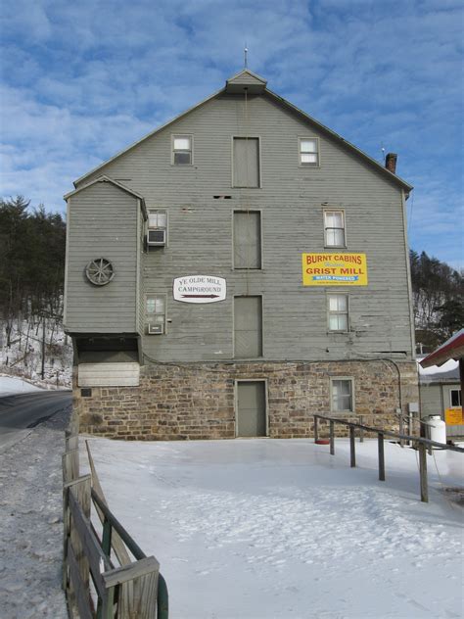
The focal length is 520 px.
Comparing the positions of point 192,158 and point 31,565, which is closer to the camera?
point 31,565

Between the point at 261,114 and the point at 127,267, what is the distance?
7.26 metres

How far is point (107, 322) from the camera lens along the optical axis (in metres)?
14.9

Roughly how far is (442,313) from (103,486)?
60.3 metres

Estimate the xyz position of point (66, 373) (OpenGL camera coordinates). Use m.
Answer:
(-17.43, -6.74, -54.62)

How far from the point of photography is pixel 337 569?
16.5 feet

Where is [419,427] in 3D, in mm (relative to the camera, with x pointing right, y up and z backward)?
(5949, -3744, -16500)

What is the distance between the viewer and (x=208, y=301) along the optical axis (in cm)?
1653

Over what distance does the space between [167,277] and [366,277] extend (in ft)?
21.4

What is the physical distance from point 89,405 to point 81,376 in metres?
0.92

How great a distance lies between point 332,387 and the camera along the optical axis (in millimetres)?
16562

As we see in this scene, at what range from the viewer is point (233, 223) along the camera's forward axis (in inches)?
672

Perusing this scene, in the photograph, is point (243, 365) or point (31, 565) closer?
point (31, 565)

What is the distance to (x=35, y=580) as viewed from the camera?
4973 mm

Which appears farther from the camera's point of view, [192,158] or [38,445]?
[192,158]

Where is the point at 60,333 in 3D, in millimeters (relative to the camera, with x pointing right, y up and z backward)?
(-21499, -3001, -65062)

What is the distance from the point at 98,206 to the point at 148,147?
3.19 m

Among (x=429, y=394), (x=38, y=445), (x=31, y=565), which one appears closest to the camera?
(x=31, y=565)

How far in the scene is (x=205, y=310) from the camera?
16.5m

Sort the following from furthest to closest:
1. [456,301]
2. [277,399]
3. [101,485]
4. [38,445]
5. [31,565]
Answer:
[456,301] > [277,399] > [38,445] > [101,485] > [31,565]

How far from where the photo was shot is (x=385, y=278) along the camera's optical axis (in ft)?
56.6

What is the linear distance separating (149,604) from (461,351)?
6787 mm

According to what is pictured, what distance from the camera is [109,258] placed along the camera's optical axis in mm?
15078
